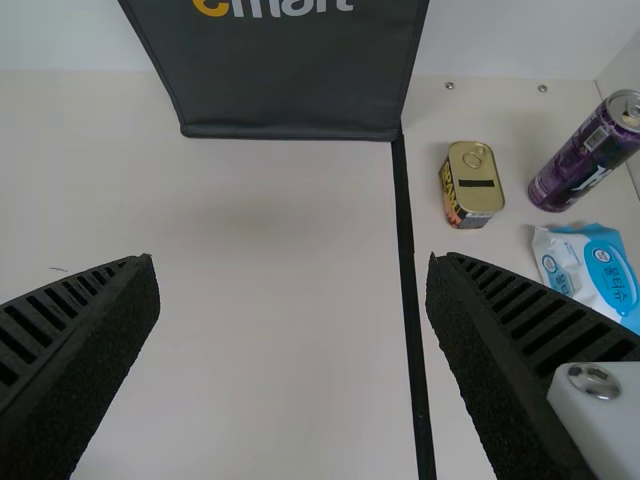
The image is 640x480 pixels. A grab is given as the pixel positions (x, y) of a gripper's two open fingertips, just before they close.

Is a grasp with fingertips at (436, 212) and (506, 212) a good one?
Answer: Yes

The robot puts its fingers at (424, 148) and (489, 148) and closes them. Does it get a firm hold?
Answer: No

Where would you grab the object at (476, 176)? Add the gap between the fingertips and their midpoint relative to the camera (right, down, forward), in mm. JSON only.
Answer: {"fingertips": [[436, 212], [506, 210]], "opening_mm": 87, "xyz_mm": [184, -34, 477]}

